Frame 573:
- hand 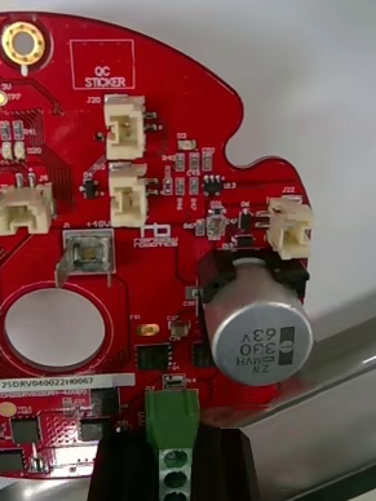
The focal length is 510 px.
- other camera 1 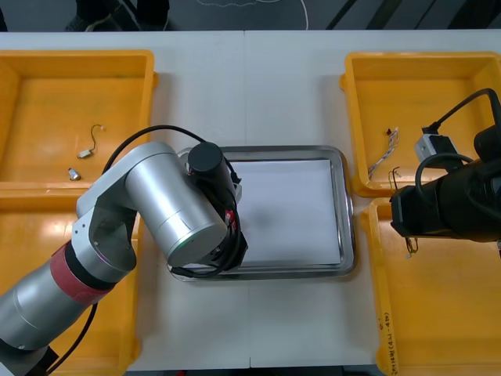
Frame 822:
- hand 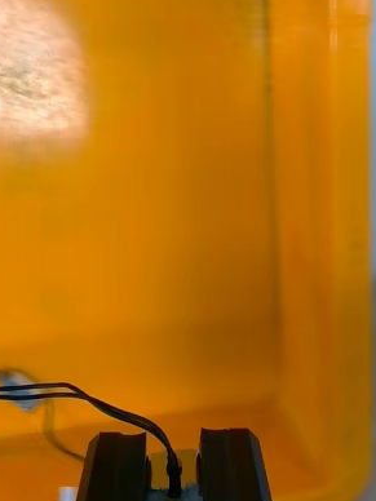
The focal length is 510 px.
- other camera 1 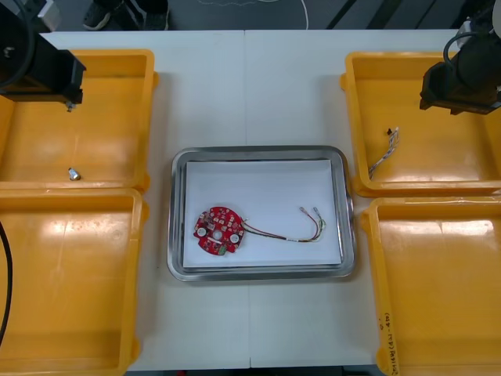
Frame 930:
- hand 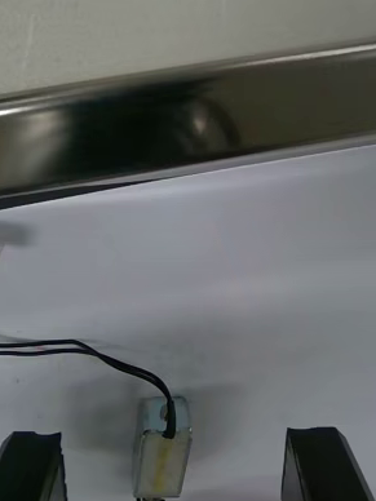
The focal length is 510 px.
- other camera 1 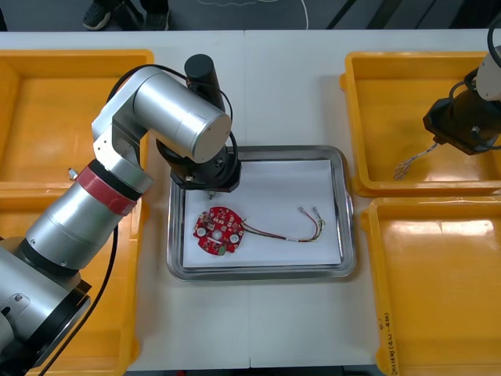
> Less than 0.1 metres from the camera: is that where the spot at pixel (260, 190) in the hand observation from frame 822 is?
no
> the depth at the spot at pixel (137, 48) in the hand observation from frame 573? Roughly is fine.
Roughly 0.08 metres from the viewpoint.
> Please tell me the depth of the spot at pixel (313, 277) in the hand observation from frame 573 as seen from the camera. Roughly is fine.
Approximately 0.13 metres.
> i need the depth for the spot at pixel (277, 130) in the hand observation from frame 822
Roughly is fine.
0.25 metres.
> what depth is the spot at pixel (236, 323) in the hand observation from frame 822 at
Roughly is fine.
That's 0.28 metres.
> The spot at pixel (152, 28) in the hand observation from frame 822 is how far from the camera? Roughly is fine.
I'd say 0.23 metres.
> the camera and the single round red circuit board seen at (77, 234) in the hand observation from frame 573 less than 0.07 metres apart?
no
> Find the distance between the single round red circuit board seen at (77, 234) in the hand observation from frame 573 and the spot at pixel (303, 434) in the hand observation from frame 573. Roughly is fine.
0.09 metres or so.
